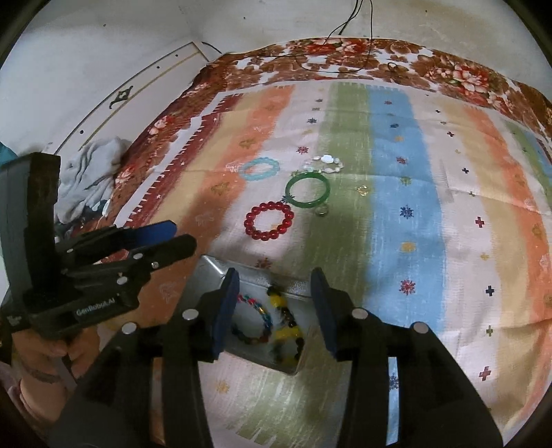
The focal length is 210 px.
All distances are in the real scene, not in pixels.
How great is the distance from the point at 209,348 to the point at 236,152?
1.425 ft

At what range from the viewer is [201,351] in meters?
0.061

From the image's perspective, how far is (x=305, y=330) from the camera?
223 mm

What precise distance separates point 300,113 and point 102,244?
49.3cm

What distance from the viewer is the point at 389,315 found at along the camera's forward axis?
204 mm

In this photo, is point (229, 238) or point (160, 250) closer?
point (160, 250)

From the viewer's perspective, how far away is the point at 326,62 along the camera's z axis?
2.069 feet

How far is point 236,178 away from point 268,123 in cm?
18.7

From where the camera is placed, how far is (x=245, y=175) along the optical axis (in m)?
0.392

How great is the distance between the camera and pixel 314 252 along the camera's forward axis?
0.278 m

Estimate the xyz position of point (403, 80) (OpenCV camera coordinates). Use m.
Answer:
(0.431, -0.482, 0.493)

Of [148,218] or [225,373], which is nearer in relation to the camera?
[225,373]

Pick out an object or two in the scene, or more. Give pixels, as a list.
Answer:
- multicoloured beaded bracelet (257,319)
- small metal ring (322,210)

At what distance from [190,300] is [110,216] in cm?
40.1

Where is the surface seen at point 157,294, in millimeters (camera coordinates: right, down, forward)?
(-188, 114, 286)

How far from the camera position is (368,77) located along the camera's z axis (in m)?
0.531

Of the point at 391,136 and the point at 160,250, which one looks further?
the point at 391,136

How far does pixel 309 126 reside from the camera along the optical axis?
1.427 ft
